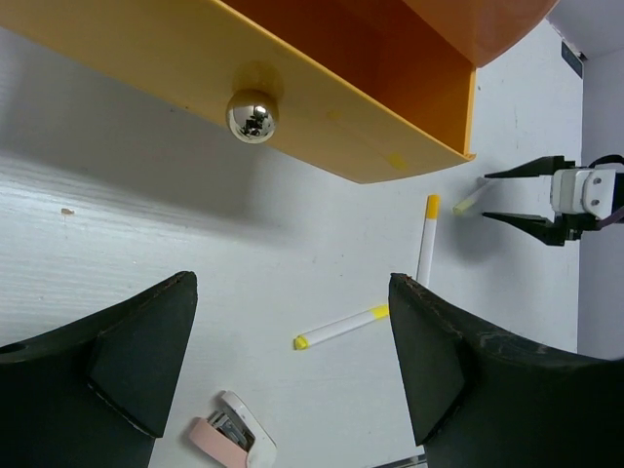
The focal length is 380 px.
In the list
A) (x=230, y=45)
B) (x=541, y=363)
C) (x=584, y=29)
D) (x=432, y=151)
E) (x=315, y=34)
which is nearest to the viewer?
(x=541, y=363)

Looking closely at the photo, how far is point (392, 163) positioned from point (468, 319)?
0.434 feet

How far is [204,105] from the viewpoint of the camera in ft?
0.590

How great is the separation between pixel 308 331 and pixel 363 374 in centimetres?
8.6

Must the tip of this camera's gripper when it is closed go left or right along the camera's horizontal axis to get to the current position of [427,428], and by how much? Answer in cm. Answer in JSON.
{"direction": "right", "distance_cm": 3.8}

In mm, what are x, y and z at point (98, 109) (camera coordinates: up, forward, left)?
(86, 253, 137)

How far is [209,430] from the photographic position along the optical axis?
0.272m

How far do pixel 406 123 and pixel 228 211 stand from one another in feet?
0.580

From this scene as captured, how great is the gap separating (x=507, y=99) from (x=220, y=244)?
521mm

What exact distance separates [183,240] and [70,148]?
0.094 meters

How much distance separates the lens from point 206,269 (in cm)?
29.5

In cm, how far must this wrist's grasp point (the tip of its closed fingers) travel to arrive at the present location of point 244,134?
6.7

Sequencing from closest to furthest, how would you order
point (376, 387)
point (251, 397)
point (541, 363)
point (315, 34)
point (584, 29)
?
point (541, 363)
point (315, 34)
point (251, 397)
point (376, 387)
point (584, 29)

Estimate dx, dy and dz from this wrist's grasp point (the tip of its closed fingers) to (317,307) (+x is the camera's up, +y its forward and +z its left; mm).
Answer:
(-48, 207, -17)

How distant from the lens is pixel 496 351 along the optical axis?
0.073m

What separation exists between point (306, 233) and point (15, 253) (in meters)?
0.216

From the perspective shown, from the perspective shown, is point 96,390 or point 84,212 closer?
point 96,390

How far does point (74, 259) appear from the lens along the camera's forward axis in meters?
0.243

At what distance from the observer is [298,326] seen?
1.129ft

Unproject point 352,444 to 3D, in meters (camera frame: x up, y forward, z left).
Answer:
(-0.205, 0.378, -0.048)

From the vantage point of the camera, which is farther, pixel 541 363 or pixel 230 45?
pixel 230 45

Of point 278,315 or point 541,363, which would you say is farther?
point 278,315

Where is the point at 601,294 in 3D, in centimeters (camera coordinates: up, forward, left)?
(-11.1, 73.4, -57.5)

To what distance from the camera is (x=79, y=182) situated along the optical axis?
24.6cm

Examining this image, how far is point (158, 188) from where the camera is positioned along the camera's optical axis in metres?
0.275

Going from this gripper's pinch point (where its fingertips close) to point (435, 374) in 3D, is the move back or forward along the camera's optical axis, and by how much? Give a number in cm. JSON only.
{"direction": "back", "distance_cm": 5.4}

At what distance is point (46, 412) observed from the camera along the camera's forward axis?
6.5 centimetres
